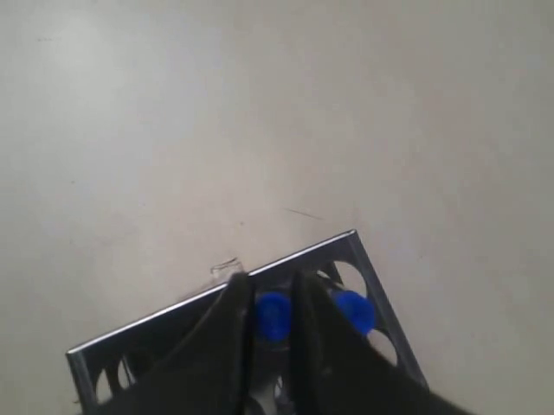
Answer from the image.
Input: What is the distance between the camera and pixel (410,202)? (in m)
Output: 0.266 m
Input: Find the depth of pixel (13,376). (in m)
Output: 0.207 m
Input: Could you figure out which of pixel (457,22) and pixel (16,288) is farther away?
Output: Pixel (457,22)
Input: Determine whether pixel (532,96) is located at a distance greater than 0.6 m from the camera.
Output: No
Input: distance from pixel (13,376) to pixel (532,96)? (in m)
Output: 0.362 m
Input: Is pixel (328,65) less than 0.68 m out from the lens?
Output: Yes
